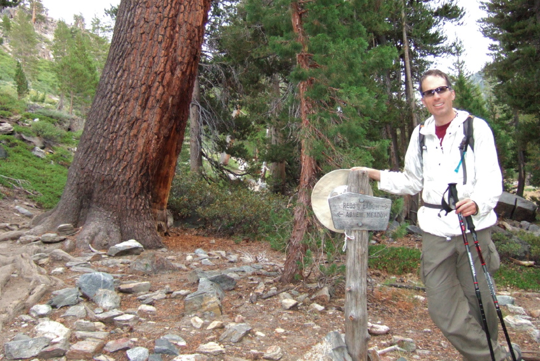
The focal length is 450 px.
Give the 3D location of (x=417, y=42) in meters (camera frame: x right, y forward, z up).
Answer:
(5.35, 16.47, 5.01)

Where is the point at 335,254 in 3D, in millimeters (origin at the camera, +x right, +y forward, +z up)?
(734, 5021, -827)

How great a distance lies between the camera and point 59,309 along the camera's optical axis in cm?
401

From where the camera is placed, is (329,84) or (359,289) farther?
(329,84)

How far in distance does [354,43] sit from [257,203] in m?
5.72

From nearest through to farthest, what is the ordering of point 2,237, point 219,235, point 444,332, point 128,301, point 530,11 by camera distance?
point 444,332
point 128,301
point 2,237
point 219,235
point 530,11

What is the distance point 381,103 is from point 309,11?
136 cm

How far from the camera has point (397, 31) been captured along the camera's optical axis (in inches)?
633

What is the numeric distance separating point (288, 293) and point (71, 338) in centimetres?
226

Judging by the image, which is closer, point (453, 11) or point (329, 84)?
point (329, 84)

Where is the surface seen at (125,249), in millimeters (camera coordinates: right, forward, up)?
(-1988, 6169, -943)

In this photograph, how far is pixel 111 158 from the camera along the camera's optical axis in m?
6.50

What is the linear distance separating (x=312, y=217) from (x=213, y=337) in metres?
1.81

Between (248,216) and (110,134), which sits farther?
(248,216)

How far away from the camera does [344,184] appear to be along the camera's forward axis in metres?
3.41

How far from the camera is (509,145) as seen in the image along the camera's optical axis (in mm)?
29397

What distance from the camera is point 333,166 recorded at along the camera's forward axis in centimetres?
486

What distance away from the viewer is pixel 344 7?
5.44 m

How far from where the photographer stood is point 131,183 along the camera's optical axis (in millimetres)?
6624

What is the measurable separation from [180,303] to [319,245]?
1.64 metres

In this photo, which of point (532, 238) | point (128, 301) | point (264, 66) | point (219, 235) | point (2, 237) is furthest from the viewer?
point (264, 66)

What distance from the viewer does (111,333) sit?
365cm

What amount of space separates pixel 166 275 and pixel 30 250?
175 cm
